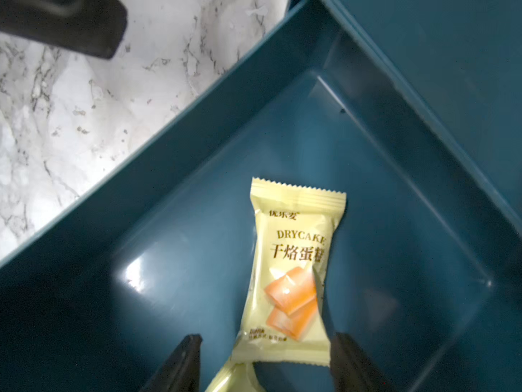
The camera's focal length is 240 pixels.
- lateral and vertical end effector move to the pale yellow cookie packet at (298, 212): 1 in right, 1 in up
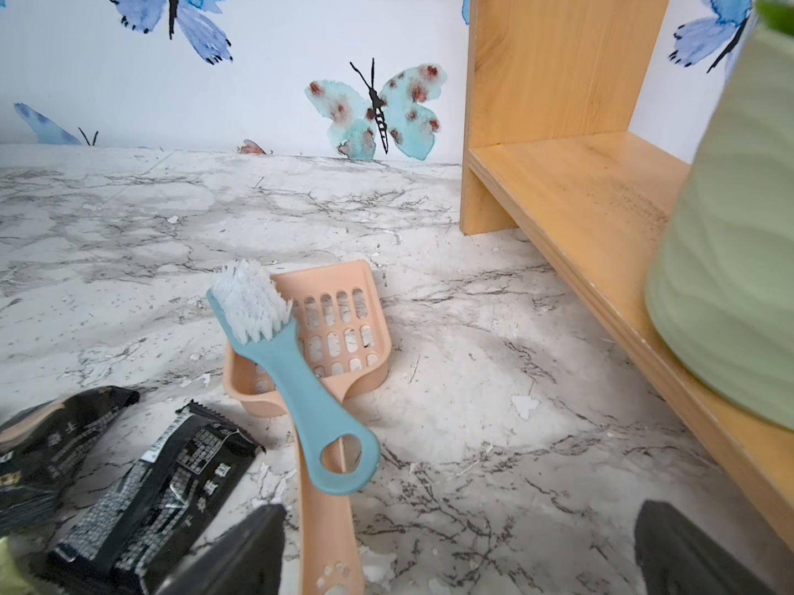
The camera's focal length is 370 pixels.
- lateral and vertical end effector move to the black packet at (138, 530): 5 in left, 2 in down
